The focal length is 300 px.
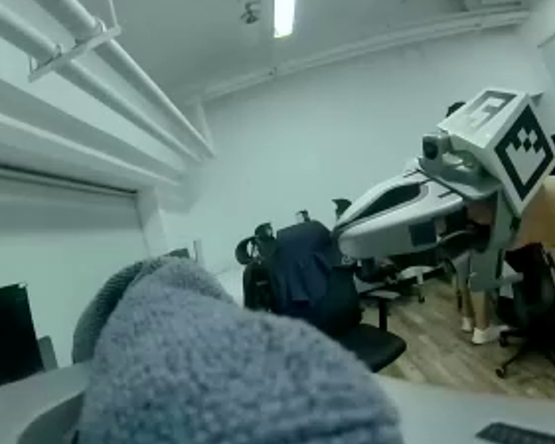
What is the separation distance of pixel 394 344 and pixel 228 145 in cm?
265.5

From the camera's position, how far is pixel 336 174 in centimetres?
332.3

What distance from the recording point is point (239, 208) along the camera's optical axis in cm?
331.4

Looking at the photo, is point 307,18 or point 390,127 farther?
point 390,127

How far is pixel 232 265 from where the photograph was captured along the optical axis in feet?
10.718

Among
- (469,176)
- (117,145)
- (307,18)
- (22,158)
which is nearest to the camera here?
(469,176)

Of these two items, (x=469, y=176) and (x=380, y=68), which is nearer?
(x=469, y=176)

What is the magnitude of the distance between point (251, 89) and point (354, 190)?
166.9 cm

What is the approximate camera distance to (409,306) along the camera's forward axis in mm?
3008

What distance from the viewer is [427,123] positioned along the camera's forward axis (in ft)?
11.052

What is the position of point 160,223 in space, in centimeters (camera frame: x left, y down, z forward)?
(99.6, 2.7, 244.3)

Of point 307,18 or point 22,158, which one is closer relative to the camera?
point 22,158

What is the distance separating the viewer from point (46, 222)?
126.2 centimetres

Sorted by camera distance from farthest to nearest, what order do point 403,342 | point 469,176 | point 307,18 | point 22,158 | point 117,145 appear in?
point 307,18 → point 117,145 → point 403,342 → point 22,158 → point 469,176

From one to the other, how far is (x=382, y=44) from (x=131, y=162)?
3.145 metres

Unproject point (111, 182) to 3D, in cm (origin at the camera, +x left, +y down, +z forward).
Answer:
(119.3, -28.3, 192.4)

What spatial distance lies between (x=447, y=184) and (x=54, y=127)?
1682 mm

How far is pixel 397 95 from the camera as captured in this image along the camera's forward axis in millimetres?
3388

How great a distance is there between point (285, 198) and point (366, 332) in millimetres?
1851

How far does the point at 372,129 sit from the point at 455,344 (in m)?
2.305

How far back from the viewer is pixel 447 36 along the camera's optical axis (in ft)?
11.336

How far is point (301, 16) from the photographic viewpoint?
2856 mm

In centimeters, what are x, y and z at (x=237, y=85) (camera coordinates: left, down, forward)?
(40.2, -157.1, 322.5)
